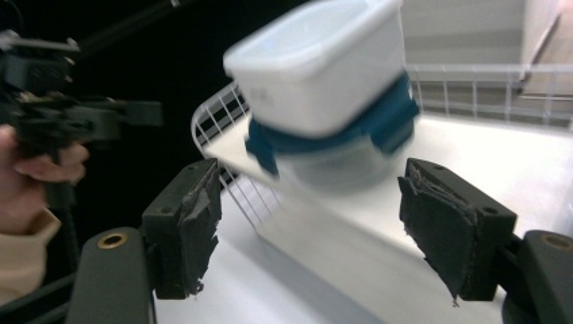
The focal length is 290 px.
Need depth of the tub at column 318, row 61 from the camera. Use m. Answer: About 0.182 m from the camera.
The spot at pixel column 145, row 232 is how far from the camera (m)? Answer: Depth: 0.073 m.
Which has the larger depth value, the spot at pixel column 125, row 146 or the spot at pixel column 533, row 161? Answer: The spot at pixel column 125, row 146, it's more distant.
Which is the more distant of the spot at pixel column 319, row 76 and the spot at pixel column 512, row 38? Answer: The spot at pixel column 512, row 38 is more distant.
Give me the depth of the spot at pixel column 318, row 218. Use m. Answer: Depth: 0.504 m.
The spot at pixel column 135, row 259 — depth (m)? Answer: Estimated at 0.064 m.
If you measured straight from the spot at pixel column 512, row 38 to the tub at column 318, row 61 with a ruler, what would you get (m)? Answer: roughly 1.493 m
